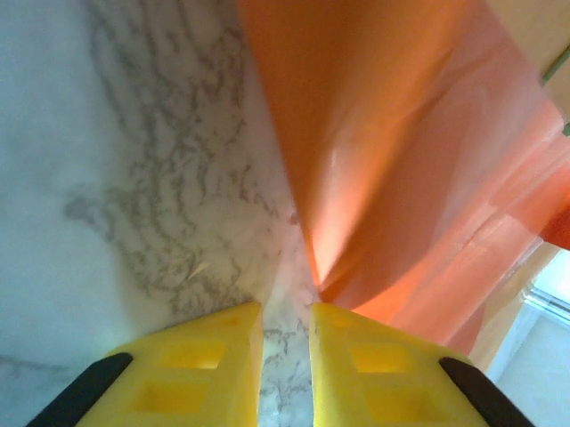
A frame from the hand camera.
1. Camera-to-spot at pixel (69, 359) range? Reply in plain English.
Around 6.1 centimetres.
2. How far into the scene is the spot at pixel (61, 124), counting from the camera? Reply in plain English.
Approximately 4.7 centimetres.
3. What's the distance to the spot at pixel (233, 86) from the camera position? Reply in plain English.
Depth: 6.2 centimetres.
4. Checking: how far is the spot at pixel (351, 190) from my camera right now? Reply in plain English.
The camera is 9.7 centimetres from the spot at pixel (351, 190).
